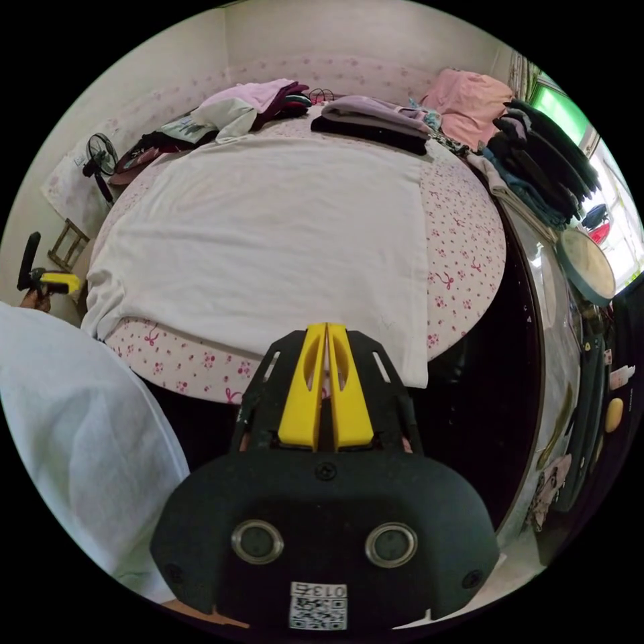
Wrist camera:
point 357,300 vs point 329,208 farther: Point 329,208
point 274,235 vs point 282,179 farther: Point 282,179
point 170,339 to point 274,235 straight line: 8 inches
